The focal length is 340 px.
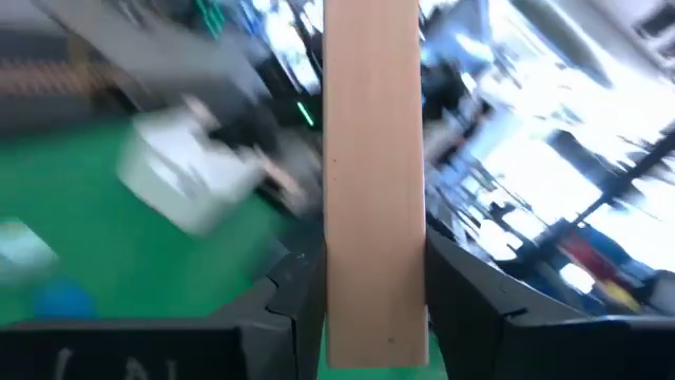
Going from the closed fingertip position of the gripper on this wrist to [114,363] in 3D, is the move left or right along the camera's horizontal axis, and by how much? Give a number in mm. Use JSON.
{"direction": "left", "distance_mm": 34}

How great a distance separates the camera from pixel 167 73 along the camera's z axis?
2752 mm

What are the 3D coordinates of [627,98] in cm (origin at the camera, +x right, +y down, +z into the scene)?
(280.4, -92.5, 330.4)

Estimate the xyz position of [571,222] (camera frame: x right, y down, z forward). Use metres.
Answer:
(0.412, 0.052, 0.605)

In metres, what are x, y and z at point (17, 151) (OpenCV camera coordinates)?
(-0.366, -0.047, 0.383)

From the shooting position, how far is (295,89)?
1.384 ft

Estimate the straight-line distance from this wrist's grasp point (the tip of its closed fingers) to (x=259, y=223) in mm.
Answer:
507

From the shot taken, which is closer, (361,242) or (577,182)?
(361,242)

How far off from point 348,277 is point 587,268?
407.9cm

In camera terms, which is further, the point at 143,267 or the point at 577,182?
the point at 577,182

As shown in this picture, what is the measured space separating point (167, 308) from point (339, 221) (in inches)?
13.36

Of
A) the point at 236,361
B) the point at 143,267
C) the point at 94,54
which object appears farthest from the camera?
the point at 94,54

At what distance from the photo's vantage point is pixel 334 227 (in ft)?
0.333

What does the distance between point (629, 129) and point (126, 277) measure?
433.5cm

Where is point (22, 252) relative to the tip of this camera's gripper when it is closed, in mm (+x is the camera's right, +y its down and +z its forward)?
(-275, 31, 172)

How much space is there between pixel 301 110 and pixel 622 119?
4.115 m

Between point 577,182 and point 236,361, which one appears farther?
point 577,182

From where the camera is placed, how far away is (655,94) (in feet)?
10.565

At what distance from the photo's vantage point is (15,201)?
34.1 centimetres

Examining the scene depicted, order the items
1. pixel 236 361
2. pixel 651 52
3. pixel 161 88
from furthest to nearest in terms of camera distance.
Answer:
1. pixel 651 52
2. pixel 161 88
3. pixel 236 361

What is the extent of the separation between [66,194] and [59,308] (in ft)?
0.526

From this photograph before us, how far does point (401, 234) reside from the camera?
0.333 feet

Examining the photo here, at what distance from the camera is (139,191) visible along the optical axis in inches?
17.61

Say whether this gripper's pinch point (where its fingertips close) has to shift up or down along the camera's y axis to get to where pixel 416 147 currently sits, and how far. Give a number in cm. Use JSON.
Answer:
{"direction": "up", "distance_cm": 3.3}

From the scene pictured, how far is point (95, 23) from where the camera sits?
256.4 cm

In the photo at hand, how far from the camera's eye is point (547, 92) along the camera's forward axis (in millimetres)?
3514

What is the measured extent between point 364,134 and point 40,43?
8.705 ft
